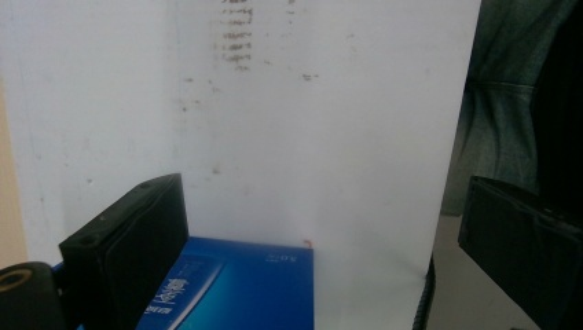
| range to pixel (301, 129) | 32.5 cm |
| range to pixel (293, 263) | 32.0 cm |
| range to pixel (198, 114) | 32.7 cm |
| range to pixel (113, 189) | 35.3 cm |
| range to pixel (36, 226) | 37.0 cm |
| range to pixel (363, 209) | 34.1 cm |
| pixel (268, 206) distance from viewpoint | 34.6 cm |
